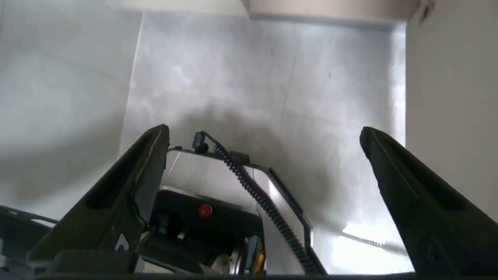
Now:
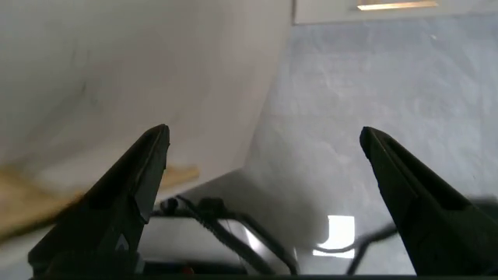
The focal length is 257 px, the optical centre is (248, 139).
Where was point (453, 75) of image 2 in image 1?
out of view
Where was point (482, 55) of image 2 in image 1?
out of view
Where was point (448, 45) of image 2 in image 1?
out of view
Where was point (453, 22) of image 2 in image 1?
out of view
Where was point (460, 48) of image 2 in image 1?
out of view
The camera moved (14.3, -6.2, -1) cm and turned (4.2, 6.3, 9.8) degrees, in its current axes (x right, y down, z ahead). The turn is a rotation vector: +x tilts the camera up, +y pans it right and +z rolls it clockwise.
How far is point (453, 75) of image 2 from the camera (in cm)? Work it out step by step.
In image 1: out of view, so can't triangulate
Depth ≈ 72.4 cm
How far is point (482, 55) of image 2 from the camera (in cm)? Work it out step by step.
In image 1: out of view, so can't triangulate
Depth ≈ 71.6 cm
